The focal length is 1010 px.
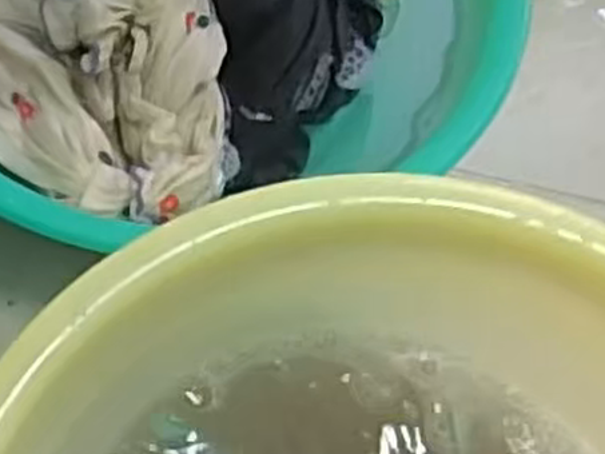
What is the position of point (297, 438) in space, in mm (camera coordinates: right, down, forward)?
(-3, 103, 498)

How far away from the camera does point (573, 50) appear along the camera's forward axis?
72.2 centimetres

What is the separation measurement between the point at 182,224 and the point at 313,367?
0.387 feet

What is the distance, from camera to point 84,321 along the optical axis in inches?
15.53

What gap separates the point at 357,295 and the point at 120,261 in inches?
5.56

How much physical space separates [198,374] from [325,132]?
0.191 meters

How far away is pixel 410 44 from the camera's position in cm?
61.4

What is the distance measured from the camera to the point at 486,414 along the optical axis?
518 mm

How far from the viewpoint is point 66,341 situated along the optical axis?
1.280ft

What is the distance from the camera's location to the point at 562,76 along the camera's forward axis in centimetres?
71.4

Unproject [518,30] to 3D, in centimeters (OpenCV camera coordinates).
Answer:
(11.4, -10.5, 55.4)

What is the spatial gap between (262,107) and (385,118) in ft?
0.296

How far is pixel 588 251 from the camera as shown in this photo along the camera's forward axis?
1.430 feet

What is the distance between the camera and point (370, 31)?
1.915ft

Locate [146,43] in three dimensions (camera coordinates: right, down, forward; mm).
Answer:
(-83, -97, 528)

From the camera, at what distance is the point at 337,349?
50.5cm
